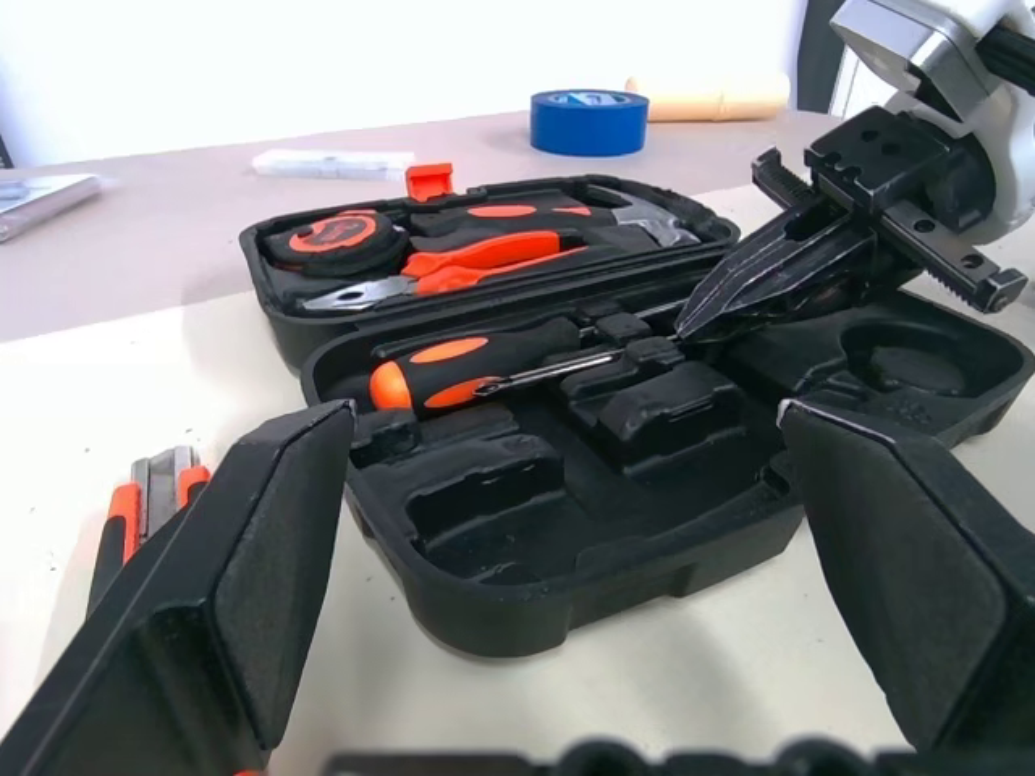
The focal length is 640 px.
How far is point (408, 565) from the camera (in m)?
0.140
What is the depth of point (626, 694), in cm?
14.3
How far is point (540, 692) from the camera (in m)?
0.144
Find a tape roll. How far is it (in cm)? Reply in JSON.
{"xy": [558, 122], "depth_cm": 59.4}
